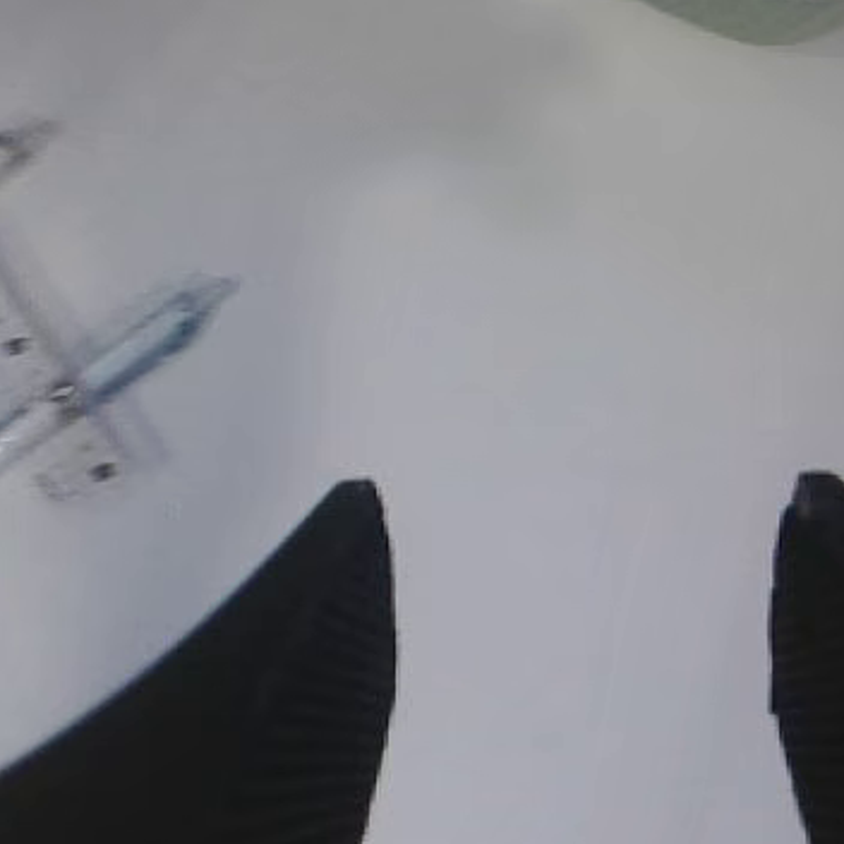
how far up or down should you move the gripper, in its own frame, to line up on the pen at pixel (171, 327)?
109 mm down.

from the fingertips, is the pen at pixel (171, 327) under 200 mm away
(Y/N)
N.

